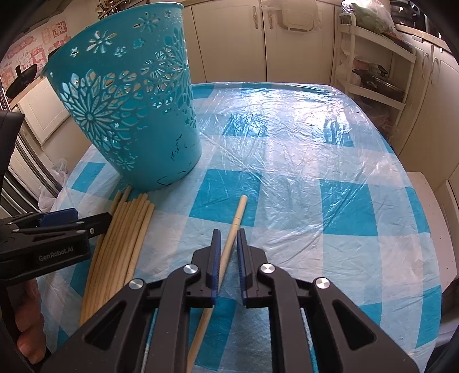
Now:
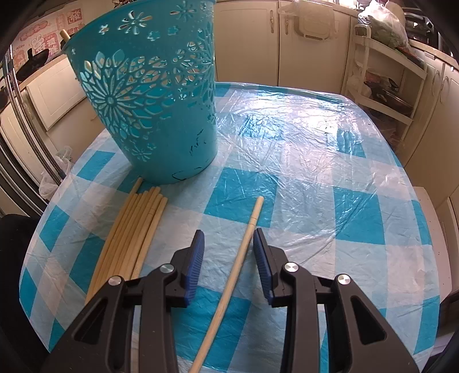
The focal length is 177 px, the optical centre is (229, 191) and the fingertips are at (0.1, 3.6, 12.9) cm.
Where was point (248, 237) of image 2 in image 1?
[231, 237]
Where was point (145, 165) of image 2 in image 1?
[131, 174]
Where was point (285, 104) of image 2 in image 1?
[269, 100]
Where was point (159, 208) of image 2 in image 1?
[147, 214]
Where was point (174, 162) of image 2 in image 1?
[158, 169]
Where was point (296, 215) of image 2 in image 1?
[280, 212]
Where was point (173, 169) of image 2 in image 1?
[157, 175]
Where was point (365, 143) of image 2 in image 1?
[353, 132]
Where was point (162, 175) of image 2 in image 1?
[148, 182]
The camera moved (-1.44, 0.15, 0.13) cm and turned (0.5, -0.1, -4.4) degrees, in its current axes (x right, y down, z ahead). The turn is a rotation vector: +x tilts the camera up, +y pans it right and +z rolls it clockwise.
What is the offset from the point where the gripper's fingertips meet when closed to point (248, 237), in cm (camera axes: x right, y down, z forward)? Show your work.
In image 1: (231, 237)
Lens distortion: small
Without the rotation = (231, 237) rotated by (-0.5, 0.1, 4.4) degrees = (228, 239)
Disparity in x = 228 - 248 = -20 px
Pixels from centre = 228 - 229 = -1 px
Depth = (focal length * move right - pixels from centre * move ahead) / disparity = (177 * (-1.44) - (-1) * 0.13) / (-20) = (-254.88 - (-0.13)) / (-20) = -254.75 / (-20) = 12.7 cm
Right of the camera = (x - centre x) * depth / focal length = (248 - 229) * 12.7 / 177 = 1.4 cm
Down from the camera = (y - centre y) * depth / focal length = (237 - 191) * 12.7 / 177 = 3.3 cm
From the fingertips = (right, down, depth) - fingertips = (1.4, 3.3, 12.7) - (0.1, 3.6, 12.9) = (1.3, -0.3, -0.2) cm
Between the fingers? yes
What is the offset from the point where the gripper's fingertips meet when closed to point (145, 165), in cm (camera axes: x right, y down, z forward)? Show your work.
In image 1: (131, 174)
Lens distortion: too large to triangulate
Depth ~ 14.6 cm
Right of the camera ~ -7.6 cm
Down from the camera ~ -2.3 cm
From the fingertips = (right, down, depth) - fingertips = (-7.6, -2.3, 14.6) - (0.1, 3.6, 12.9) = (-7.7, -5.9, 1.7) cm
Between the fingers? no
